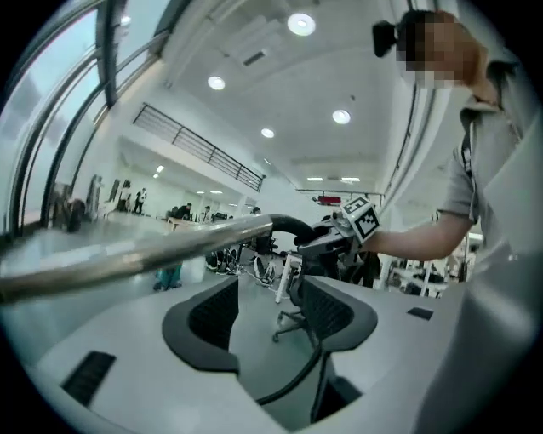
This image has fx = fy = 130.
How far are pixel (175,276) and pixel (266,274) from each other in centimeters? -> 158 centimeters
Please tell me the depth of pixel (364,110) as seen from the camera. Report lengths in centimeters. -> 322 centimeters
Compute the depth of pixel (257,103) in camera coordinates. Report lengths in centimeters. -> 418 centimeters
